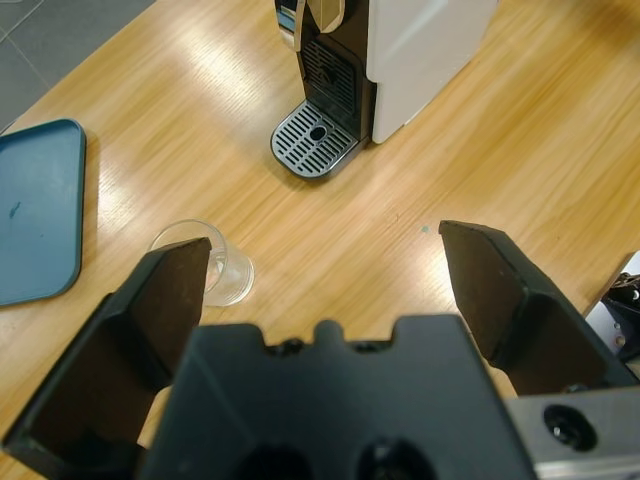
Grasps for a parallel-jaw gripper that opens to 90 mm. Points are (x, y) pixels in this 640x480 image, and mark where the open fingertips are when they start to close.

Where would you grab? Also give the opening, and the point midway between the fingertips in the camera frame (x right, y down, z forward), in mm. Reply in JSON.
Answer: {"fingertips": [[221, 259], [249, 246]], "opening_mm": 29, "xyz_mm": [-87, -6, 282]}

